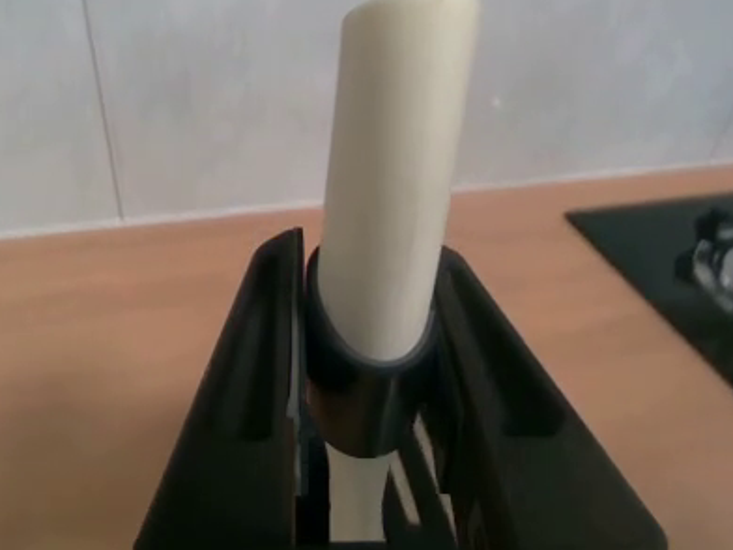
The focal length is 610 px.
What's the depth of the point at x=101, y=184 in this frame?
642 mm
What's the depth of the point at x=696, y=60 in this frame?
848 mm
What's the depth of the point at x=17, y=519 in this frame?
378 mm
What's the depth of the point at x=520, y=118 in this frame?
795 mm
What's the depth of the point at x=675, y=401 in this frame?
531 mm
